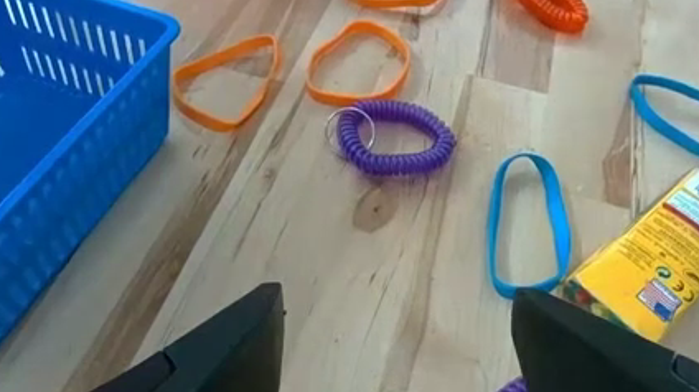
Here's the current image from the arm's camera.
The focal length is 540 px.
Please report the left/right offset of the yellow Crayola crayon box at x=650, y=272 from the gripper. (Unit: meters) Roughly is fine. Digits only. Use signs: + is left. -0.11
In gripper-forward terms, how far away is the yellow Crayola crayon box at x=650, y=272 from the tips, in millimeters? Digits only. 93
